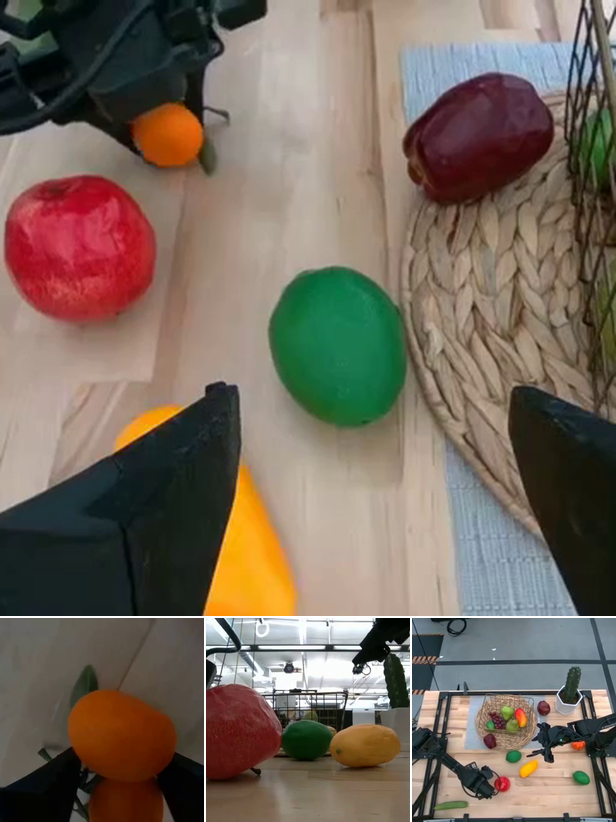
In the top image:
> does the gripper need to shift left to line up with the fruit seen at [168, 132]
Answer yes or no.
Yes.
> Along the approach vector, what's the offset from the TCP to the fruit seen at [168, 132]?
I'd say 278 mm.
